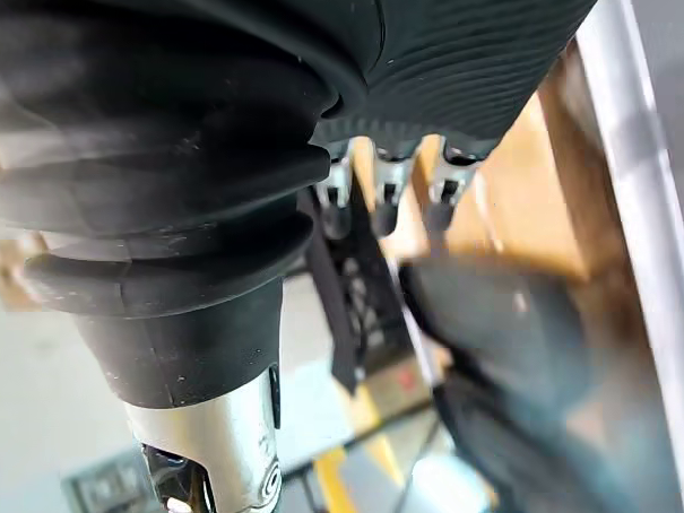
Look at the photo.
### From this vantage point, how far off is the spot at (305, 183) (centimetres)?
6.7

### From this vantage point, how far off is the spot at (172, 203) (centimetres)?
5.0

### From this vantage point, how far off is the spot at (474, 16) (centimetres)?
6.3

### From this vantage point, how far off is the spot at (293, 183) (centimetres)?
6.3

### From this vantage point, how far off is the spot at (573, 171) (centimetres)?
25.3

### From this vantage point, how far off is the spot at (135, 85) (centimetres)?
4.3

